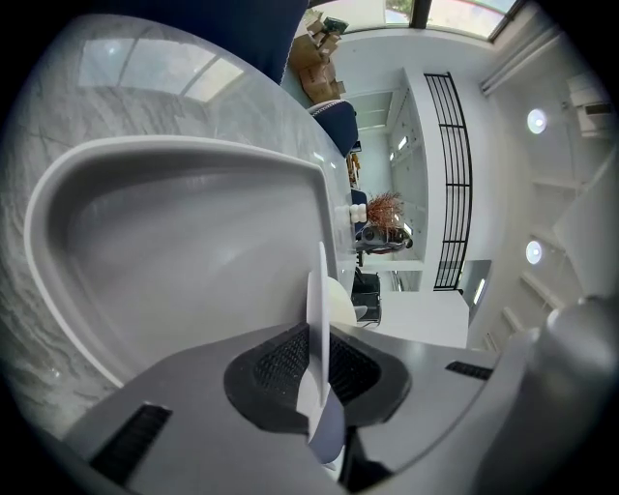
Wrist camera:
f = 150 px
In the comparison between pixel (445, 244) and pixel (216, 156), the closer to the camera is pixel (216, 156).
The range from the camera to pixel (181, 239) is 62 mm.
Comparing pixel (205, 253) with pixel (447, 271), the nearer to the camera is pixel (205, 253).
